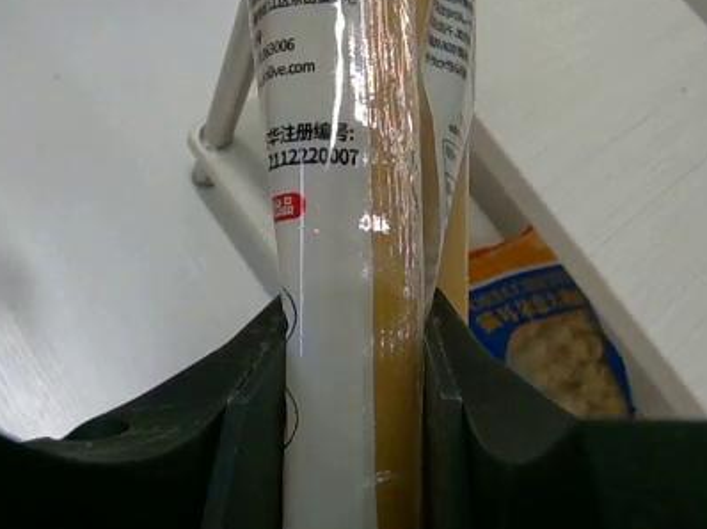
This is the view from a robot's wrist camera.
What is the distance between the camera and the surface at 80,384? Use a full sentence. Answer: The surface at 80,384 lies at roughly 55 cm from the camera.
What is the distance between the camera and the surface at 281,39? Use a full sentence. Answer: The surface at 281,39 lies at roughly 12 cm from the camera.
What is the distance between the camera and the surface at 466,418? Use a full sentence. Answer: The surface at 466,418 lies at roughly 8 cm from the camera.
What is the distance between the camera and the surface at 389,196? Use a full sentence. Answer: The surface at 389,196 lies at roughly 12 cm from the camera.
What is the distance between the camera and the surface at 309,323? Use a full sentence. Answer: The surface at 309,323 lies at roughly 11 cm from the camera.
